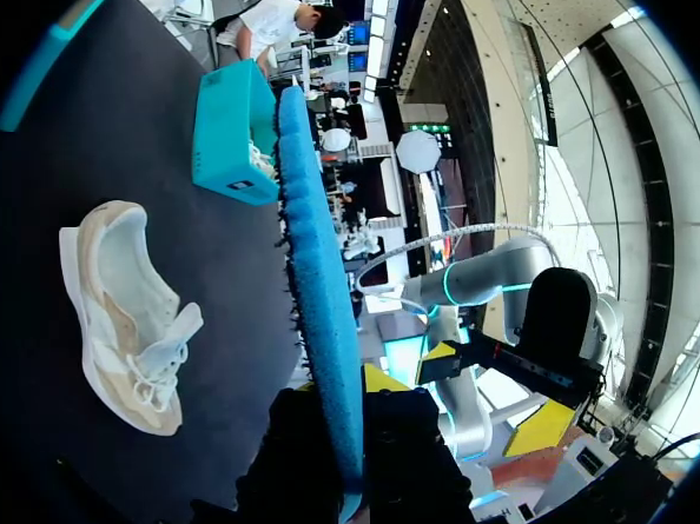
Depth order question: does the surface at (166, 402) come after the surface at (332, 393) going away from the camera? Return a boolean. True
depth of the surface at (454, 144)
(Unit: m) 6.304
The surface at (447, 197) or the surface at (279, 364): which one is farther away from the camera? surface at (447, 197)
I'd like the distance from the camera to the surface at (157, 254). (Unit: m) 0.315
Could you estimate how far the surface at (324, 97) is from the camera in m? 2.343
